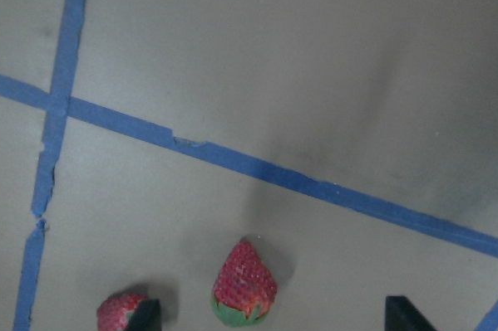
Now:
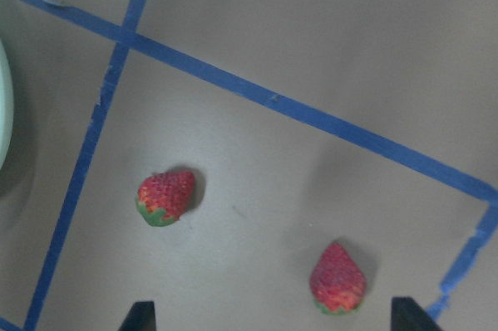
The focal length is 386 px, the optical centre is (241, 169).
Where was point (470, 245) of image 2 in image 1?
[44, 160]
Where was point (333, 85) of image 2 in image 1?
out of view
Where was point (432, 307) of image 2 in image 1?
[33, 233]
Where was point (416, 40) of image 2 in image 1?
out of view
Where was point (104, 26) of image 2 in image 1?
out of view
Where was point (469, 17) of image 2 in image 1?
out of view
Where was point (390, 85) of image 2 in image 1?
out of view
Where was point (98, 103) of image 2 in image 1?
out of view
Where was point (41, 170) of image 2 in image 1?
out of view
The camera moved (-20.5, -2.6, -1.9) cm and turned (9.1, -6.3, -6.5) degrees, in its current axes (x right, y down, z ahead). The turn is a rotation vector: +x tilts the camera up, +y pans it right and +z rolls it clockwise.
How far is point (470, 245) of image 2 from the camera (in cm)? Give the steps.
Match in image 1: (44, 160)
Lens distortion: small
Corrected for the turn = (44, 160) rotated by (-9.1, 6.3, 6.5) degrees = (93, 201)
Parallax in x = 93 - 470 = -377 px
Pixels from centre = 93 - 241 = -148 px
Depth = (focal length · move right - pixels from centre · move ahead) / parallax = (386 · (-20.5) - (-148) · (-1.9)) / (-377) = (-7913 - 281.2) / (-377) = -8194.2 / (-377) = 21.7 cm
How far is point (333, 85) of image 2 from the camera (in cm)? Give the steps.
Match in image 1: out of view, so can't triangulate
Depth by eye ≈ 21.6 cm
